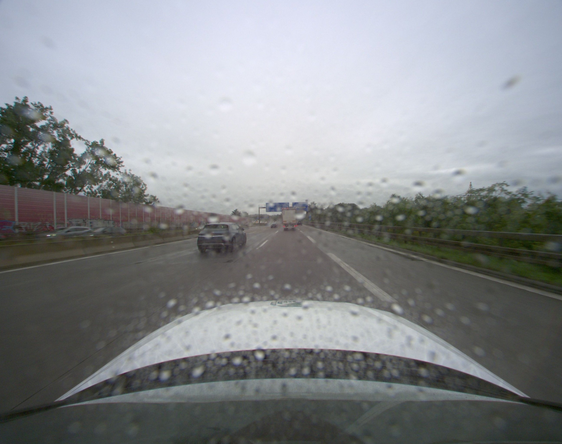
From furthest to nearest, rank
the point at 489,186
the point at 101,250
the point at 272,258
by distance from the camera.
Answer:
the point at 489,186 → the point at 101,250 → the point at 272,258

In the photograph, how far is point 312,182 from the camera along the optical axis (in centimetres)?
7914

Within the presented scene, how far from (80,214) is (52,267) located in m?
31.6

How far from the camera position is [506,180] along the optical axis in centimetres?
1329

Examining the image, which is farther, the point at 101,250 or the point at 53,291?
the point at 101,250

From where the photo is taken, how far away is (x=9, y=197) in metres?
23.1

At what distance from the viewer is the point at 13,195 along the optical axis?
23536 millimetres

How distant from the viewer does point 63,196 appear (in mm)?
28721

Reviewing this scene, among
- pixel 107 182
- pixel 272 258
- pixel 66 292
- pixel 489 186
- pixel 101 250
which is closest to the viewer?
pixel 66 292

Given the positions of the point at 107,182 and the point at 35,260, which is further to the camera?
the point at 107,182

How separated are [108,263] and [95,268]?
1.01 metres

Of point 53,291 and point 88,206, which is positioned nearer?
point 53,291

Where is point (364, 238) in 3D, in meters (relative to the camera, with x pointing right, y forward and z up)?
(6.27, 16.52, -1.39)

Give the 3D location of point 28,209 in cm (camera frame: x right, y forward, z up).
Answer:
(-3029, 2480, 131)

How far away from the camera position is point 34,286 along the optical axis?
532 cm

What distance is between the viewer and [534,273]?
5164 mm

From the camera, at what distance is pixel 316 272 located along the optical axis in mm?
6282

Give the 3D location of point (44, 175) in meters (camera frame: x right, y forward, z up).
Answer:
(-34.35, 30.05, 6.32)

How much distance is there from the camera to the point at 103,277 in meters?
6.14

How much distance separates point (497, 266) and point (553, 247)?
3.88 ft

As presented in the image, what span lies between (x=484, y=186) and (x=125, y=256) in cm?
2179

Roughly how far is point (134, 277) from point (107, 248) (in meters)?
8.87

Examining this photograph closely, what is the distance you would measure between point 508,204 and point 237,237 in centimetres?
1625
